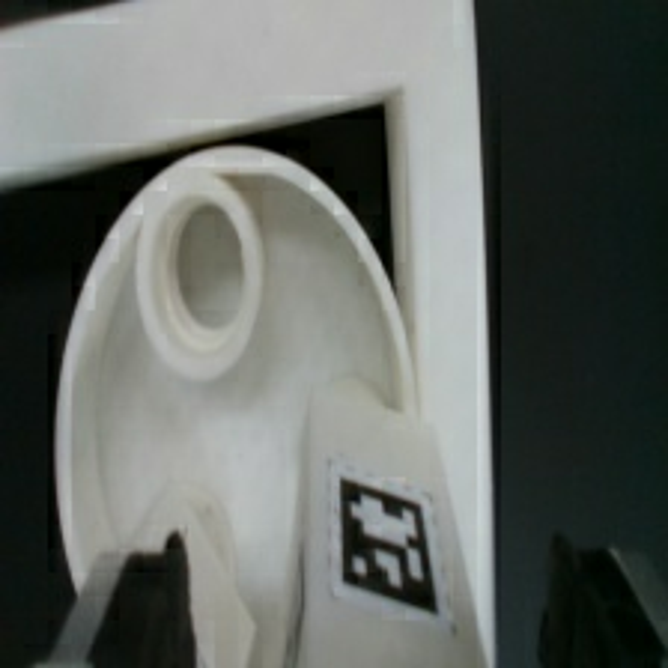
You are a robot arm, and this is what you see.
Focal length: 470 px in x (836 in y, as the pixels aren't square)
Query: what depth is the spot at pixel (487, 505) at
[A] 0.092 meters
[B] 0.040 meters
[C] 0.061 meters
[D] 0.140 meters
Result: [D]
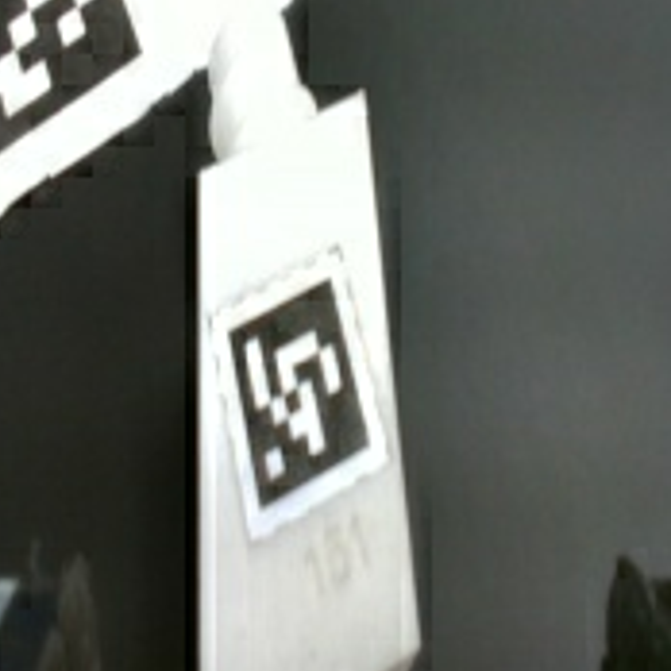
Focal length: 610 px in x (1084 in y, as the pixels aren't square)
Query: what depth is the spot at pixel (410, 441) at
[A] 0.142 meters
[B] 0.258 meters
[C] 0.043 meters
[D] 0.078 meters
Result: [A]
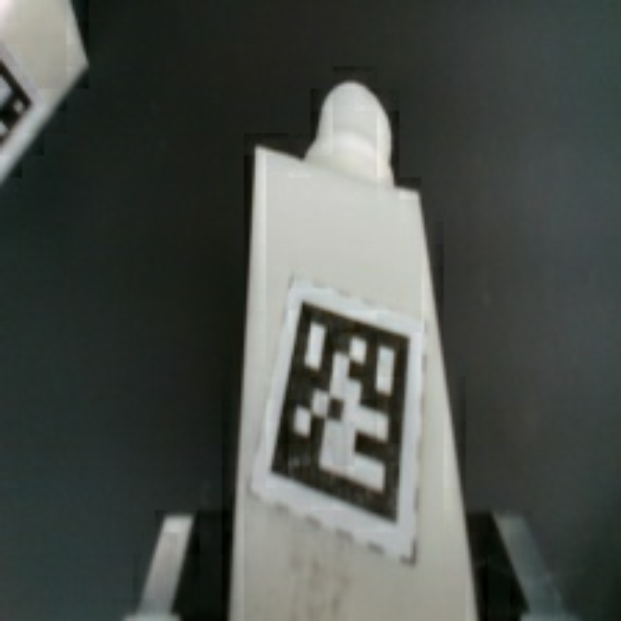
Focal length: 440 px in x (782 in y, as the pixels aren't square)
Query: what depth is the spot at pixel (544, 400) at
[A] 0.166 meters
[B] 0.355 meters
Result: [A]
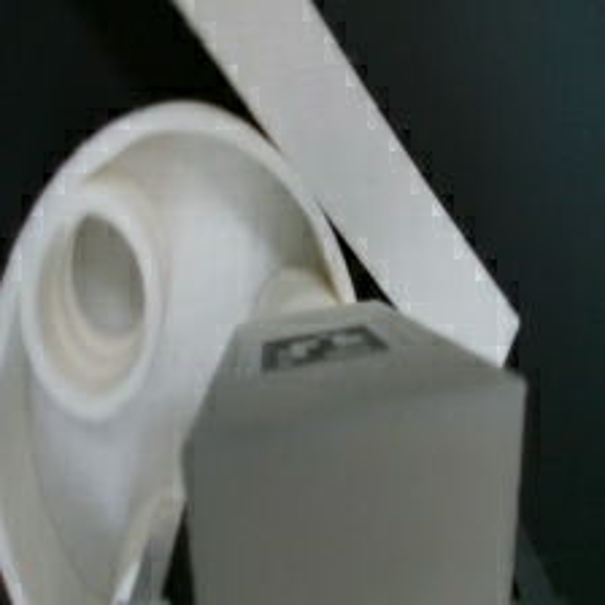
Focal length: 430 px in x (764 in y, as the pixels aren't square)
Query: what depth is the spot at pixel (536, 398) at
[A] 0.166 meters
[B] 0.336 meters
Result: [A]
